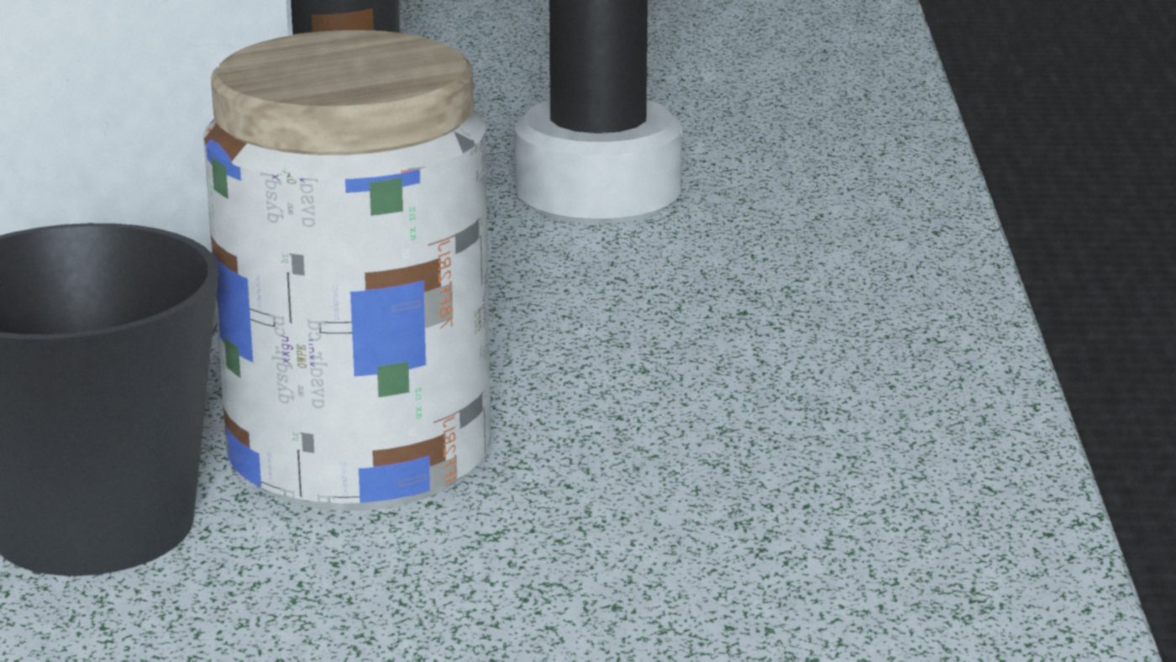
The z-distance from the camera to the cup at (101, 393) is 24.9 inches.
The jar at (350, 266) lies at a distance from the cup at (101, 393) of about 3.2 inches.
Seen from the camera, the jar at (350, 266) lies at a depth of 26.0 inches.
